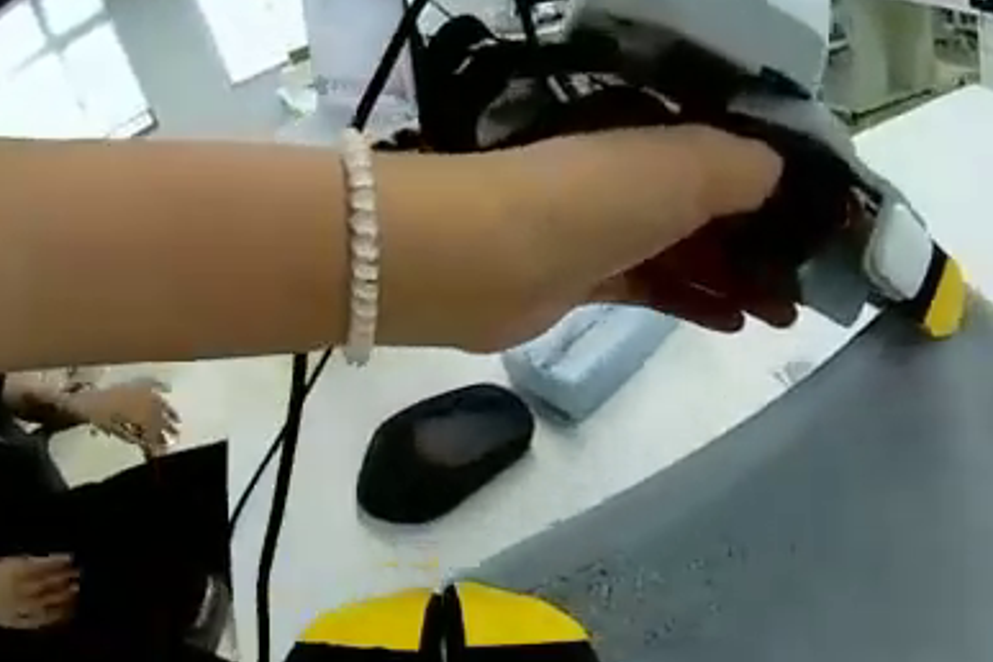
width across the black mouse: 2.2 inches
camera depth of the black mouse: 10.7 inches
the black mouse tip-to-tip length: 4.0 inches
